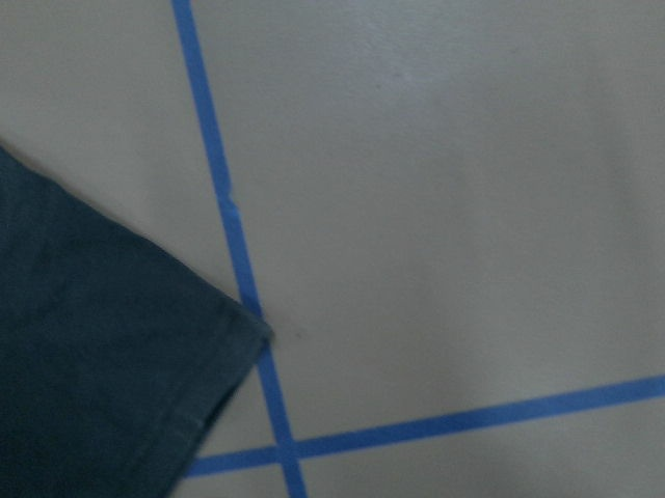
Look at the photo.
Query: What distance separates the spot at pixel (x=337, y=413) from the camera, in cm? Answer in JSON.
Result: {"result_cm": 24.4}
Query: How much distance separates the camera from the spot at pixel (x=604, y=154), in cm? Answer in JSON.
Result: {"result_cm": 21.9}
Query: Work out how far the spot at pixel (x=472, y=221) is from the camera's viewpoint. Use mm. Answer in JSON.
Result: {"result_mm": 229}
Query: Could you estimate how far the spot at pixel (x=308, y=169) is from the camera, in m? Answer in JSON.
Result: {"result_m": 0.242}
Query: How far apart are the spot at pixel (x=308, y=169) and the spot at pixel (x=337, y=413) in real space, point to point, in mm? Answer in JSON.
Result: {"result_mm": 125}
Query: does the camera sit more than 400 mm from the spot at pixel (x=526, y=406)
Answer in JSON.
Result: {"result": false}
